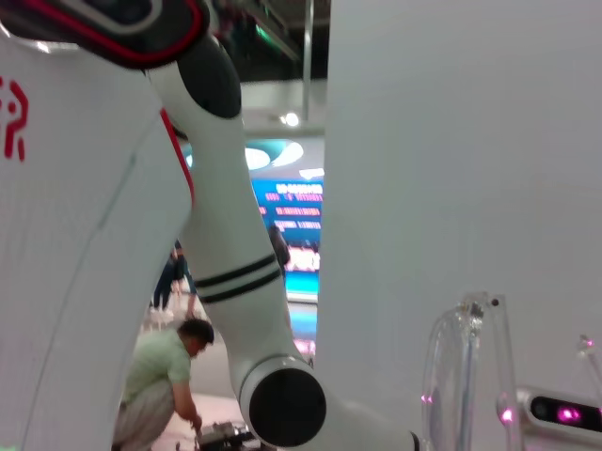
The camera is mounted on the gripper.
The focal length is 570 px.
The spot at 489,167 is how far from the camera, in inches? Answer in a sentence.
The depth of the spot at 489,167 is 27.5 inches.
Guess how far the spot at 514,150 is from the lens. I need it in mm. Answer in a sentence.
Along the camera's viewing axis, the spot at 514,150 is 686 millimetres out.
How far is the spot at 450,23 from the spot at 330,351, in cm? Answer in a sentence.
Between the spot at 450,23 and the spot at 330,351, the distance is 45.5 centimetres.
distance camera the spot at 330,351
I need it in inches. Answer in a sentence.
From where the picture was taken, the spot at 330,351 is about 30.7 inches away.
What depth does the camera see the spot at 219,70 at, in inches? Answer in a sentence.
The distance between the lens and the spot at 219,70 is 16.4 inches.
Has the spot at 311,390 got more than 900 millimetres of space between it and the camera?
No
